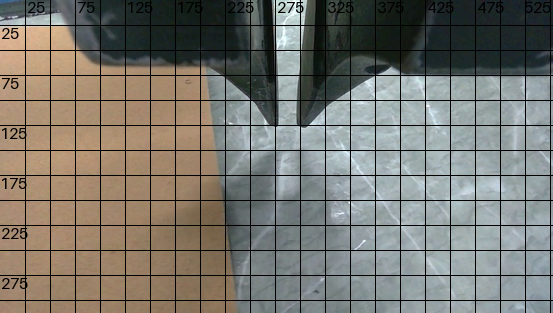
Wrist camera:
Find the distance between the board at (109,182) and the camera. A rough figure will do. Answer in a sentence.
In camera coordinates, the board at (109,182) has a depth of 15 cm.
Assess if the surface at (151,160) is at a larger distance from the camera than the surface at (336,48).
yes
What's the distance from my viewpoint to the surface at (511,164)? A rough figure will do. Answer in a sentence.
The camera sees the surface at (511,164) at a depth of 15 cm.
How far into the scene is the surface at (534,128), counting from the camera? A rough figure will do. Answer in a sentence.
Relative to the camera, the surface at (534,128) sits at a depth of 16 cm.
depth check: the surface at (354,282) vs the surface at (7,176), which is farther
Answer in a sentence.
Measured from the camera, the farther of the surface at (354,282) and the surface at (7,176) is the surface at (7,176).
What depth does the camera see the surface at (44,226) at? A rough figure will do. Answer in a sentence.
The camera sees the surface at (44,226) at a depth of 13 cm.
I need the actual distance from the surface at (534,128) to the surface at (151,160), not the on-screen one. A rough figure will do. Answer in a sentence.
As the crow flies, the surface at (534,128) to the surface at (151,160) is 22 cm.
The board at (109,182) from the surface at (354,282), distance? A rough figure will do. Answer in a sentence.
A string stretched from the board at (109,182) to the surface at (354,282) would measure 13 cm.
